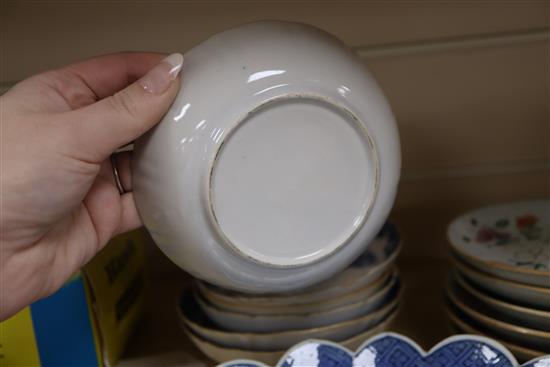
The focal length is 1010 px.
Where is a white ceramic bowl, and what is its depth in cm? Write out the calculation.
Pixel: (269, 160)
Edge pixels: (197, 276), (341, 44)
Size in pixels = √((341 − 197)² + (276 − 44)²) = 273 px
Physical size ≈ 12.2 cm
Distance from the camera = focal length × physical size ÷ size in pixels = 1010 × 12.2 ÷ 273 = 45.1 cm
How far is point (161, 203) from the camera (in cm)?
44.9
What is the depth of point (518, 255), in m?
0.56
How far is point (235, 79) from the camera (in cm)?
43.7
